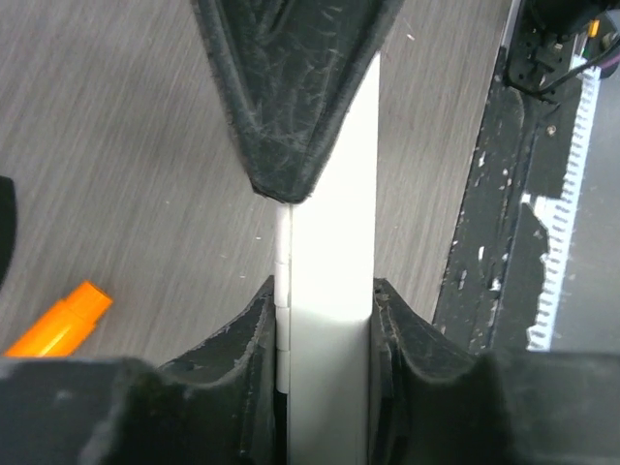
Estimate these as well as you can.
Check whether the distance from the camera to the surface at (3, 176) is below 20 cm. Return a boolean.

False

From the camera's point of view, how much farther is the orange battery at (58, 325) than the surface at (243, 35)? Tell me briefly.

The orange battery at (58, 325) is farther by 20.6 cm.

In terms of depth, which comes first from the camera: the surface at (211, 43) or the surface at (262, 247)? Tell me briefly.

Pretty sure it's the surface at (211, 43).

How far from the camera would you say the surface at (551, 403) is? Tell me briefly.

About 3.1 cm from the camera.

